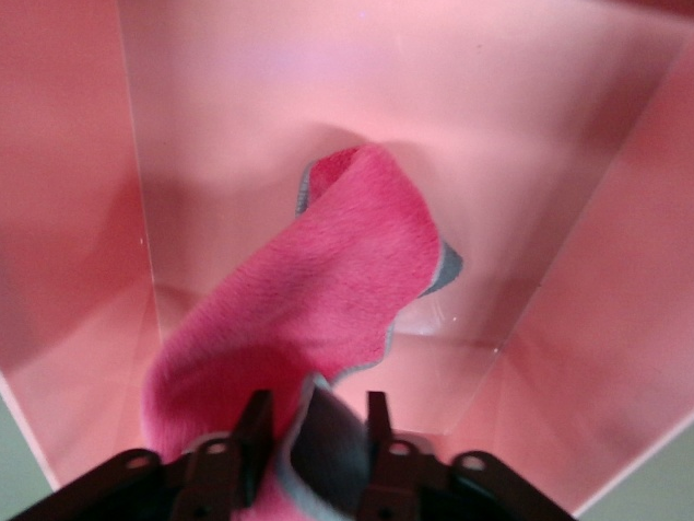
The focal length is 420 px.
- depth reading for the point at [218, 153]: 19.8 centimeters.
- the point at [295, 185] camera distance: 20.6 centimeters.
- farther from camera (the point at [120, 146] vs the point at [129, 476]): The point at [120, 146].
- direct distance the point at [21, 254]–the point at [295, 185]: 11.2 centimeters.
